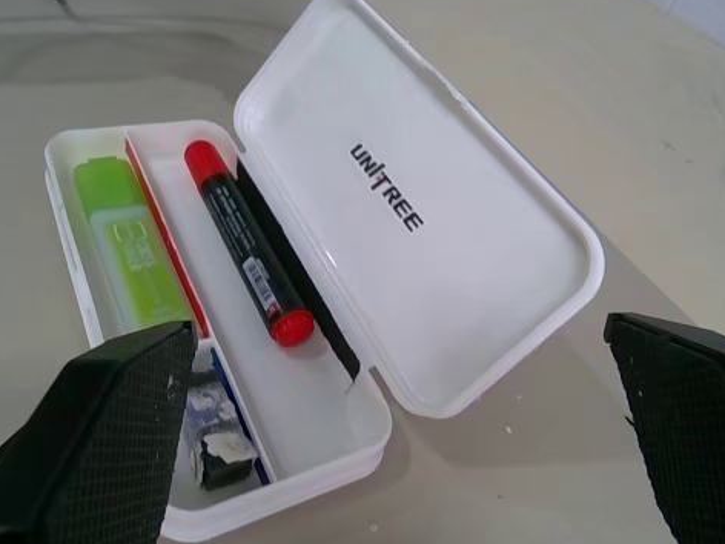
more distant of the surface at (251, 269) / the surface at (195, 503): surface at (251, 269)
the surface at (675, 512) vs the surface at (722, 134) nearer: surface at (675, 512)
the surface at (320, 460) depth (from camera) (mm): 207
